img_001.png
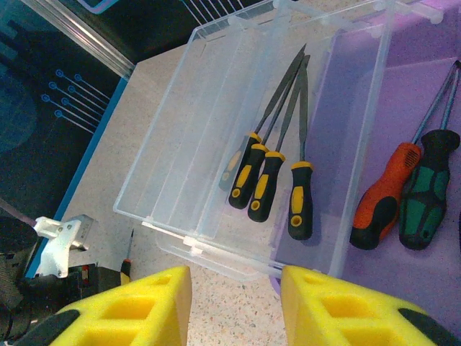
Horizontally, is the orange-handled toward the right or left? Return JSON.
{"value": "right"}
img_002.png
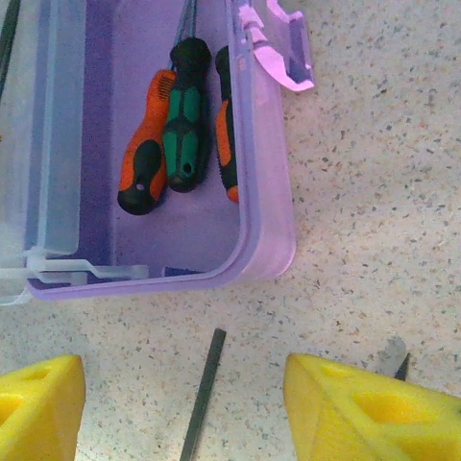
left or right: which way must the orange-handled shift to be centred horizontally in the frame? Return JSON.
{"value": "right"}
